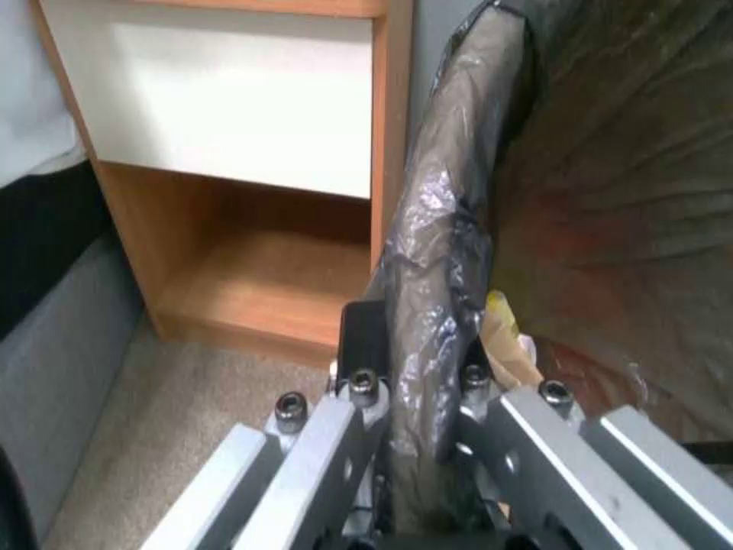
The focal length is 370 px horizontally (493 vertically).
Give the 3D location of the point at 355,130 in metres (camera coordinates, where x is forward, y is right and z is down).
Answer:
(0.384, -0.008, -0.115)

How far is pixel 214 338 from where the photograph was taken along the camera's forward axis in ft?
2.07

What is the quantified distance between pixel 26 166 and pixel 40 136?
31 millimetres

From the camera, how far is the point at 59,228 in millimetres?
459

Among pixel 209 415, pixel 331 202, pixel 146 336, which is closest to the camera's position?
pixel 209 415

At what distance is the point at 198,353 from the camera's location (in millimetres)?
636

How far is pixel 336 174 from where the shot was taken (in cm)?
41.4

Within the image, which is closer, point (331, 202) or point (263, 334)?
point (263, 334)

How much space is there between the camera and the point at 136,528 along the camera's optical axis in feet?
1.58

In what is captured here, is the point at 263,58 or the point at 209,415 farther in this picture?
the point at 209,415

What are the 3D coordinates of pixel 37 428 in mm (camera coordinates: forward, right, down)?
(454, -400, 138)

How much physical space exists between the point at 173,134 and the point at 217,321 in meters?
0.25

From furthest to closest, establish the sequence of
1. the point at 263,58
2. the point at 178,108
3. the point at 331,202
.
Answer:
the point at 331,202 > the point at 178,108 > the point at 263,58

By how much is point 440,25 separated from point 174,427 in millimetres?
634

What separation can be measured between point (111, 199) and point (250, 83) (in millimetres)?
268

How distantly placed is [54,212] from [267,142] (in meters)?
0.28

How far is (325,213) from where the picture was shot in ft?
2.50

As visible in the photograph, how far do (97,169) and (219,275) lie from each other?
0.22m

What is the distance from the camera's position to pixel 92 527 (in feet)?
1.57

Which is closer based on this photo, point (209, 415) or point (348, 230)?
point (209, 415)

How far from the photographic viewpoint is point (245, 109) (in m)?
0.40

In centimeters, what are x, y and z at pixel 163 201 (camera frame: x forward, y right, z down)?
(59.5, -32.1, -9.4)

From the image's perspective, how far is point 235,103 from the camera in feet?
1.30
